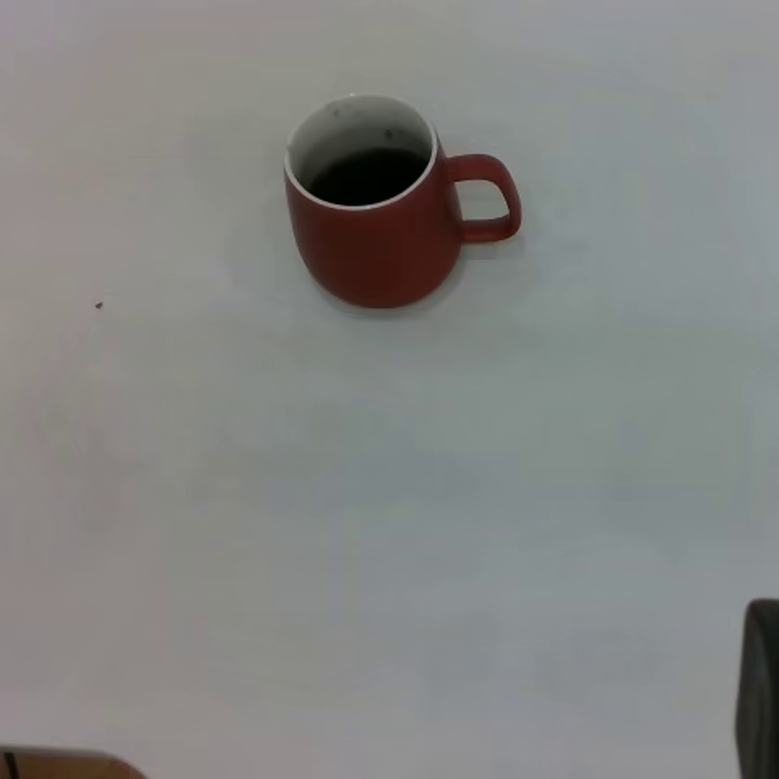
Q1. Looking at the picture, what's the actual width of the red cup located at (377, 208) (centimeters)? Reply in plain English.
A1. The breadth of the red cup located at (377, 208) is about 9.7 centimeters.

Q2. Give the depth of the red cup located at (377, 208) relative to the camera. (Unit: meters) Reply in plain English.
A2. The range from the camera to the red cup located at (377, 208) is 0.480 meters.

